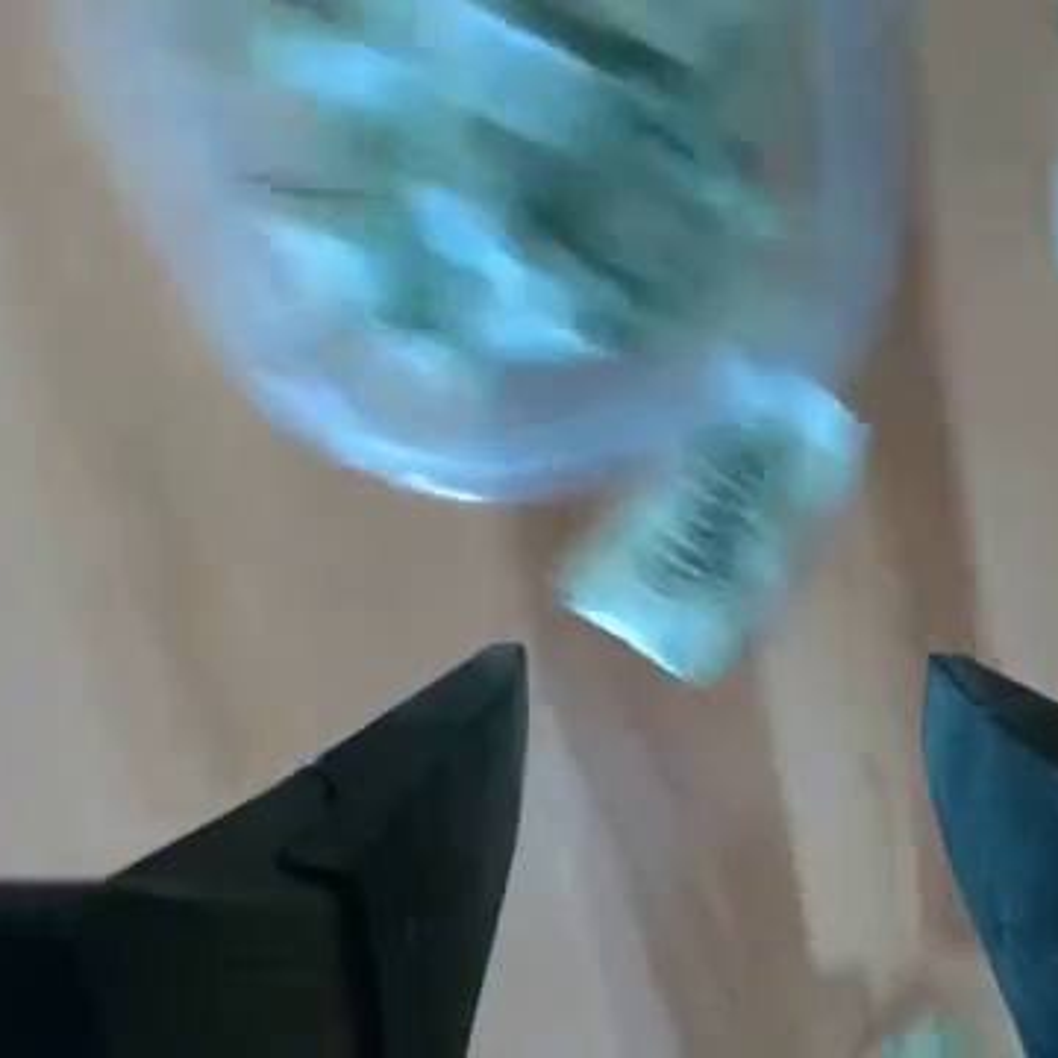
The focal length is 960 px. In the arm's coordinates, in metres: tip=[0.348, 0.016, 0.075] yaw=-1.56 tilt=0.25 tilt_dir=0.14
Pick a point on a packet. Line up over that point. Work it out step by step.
Packet: at (677, 577)
Where the gripper would land: (721, 598)
Gap right in the picture ≈ -0.009 m
Gap up in the picture ≈ 0.004 m
Picture right, in the arm's axes = (cos(yaw), sin(yaw)) = (cos(-1.56), sin(-1.56)) = (0.011, -1.000)
Picture up, in the arm's axes = (-sin(yaw), cos(yaw)) = (1.000, 0.011)
Move = gap right × picture right + gap up × picture up = -0.009 × (0.011, -1.000) + 0.004 × (1.000, 0.011) = (0.004, 0.009) m
New position = tip + move = (0.348, 0.016) + (0.004, 0.009) = (0.352, 0.025) m
Distance to move = √(0.004² + 0.009²) = 0.010 m
Lined up before moving (within 0.02 m)? 0.010 < 0.02, so yes
